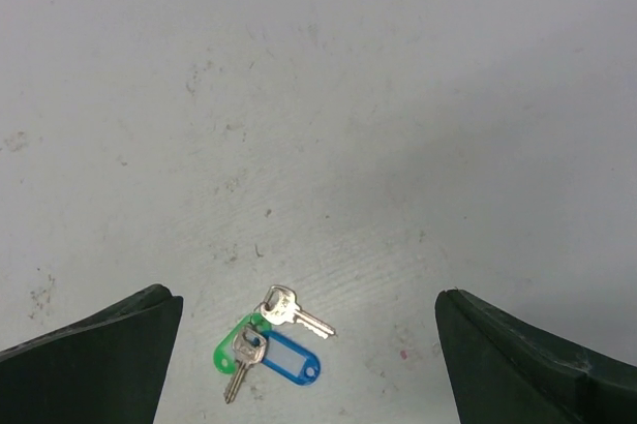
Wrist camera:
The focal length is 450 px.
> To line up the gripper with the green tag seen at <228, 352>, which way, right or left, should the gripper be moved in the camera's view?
left
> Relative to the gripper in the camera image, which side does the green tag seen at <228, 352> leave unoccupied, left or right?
right
